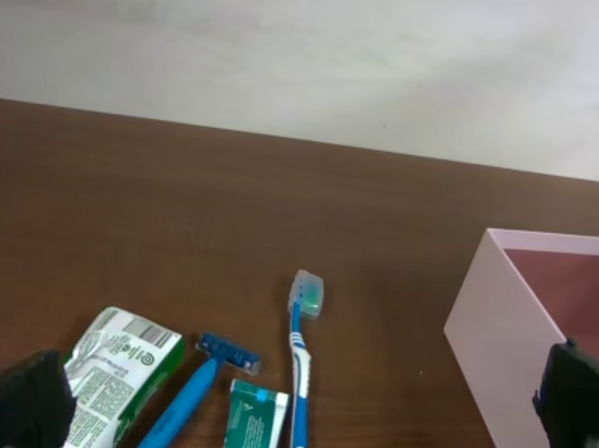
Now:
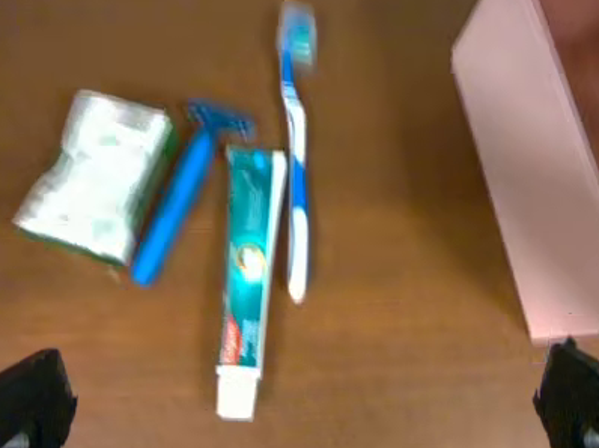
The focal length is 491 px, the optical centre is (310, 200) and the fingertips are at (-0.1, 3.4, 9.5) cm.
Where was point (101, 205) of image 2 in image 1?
[95, 405]
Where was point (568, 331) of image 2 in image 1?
out of view
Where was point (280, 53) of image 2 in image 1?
[291, 307]
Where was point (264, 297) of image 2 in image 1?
out of view
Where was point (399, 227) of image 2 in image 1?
out of view
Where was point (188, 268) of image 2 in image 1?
out of view
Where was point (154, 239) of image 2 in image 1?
out of view
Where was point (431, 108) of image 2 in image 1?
[430, 375]
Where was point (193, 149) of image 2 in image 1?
[197, 376]
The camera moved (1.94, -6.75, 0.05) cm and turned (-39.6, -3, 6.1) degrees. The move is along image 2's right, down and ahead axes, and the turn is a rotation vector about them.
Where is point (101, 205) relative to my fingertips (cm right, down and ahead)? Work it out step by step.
Match in image 1: (95, 405)
Lens distortion: small
Without the rotation = (95, 405) rotated by (39.6, 3, -6.1) degrees = (138, 70)
Disparity in y = 70 − 205 = -135 px
Pixels from centre = 70 − 200 = -130 px
Depth = (focal length × move down − pixels from centre × move ahead) ÷ disparity = (491 × (-6.75) − (-130) × 0.05) ÷ (-135) = (-3314.25 − (-6.5)) ÷ (-135) = -3307.75 ÷ (-135) = 24.5 cm
Right of the camera = (x − centre x) × depth ÷ focal length = (101 − 310) × 24.5 ÷ 491 = -10.4 cm
Down from the camera = (y − centre y) × depth ÷ focal length = (205 − 200) × 24.5 ÷ 491 = 0.2 cm
Offset = (right, down, depth) − fingertips = (-10.4, 0.2, 24.5) − (-0.1, 3.4, 9.5) = (-10.3, -3.2, 15.0) cm
Between the fingers? no
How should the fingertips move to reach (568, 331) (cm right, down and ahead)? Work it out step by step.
Match in image 1: out of view, so can't triangulate
Estimated depth ≈ 23.6 cm
Right of the camera = (x − centre x) × depth ÷ focal length = (568 − 310) × 23.6 ÷ 491 = 12.4 cm
Down from the camera = (y − centre y) × depth ÷ focal length = (331 − 200) × 23.6 ÷ 491 = 6.3 cm
Offset = (right, down, depth) − fingertips = (12.4, 6.3, 23.6) − (-0.1, 3.4, 9.5) = (12.5, 2.9, 14.1) cm
Between the fingers? no
